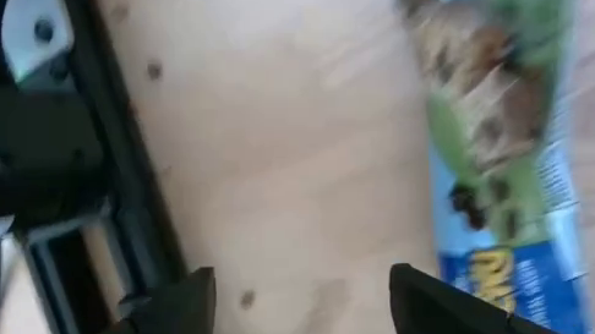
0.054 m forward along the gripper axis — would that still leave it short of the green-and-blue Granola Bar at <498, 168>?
No
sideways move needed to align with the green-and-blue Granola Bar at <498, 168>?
Right by 6.5 cm
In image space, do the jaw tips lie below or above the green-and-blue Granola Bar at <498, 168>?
Below
